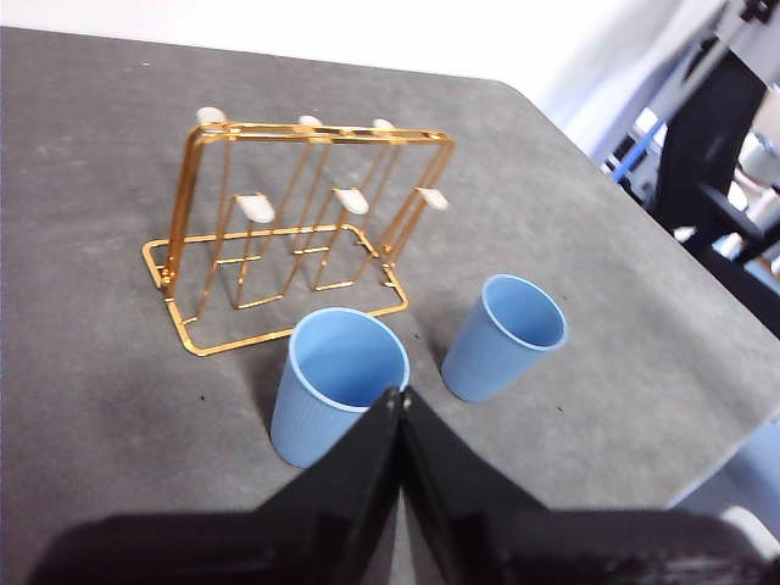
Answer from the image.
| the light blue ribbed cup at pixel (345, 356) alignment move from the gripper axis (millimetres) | 40 to the left, 118 down |
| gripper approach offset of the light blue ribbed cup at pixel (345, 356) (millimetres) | 257 |
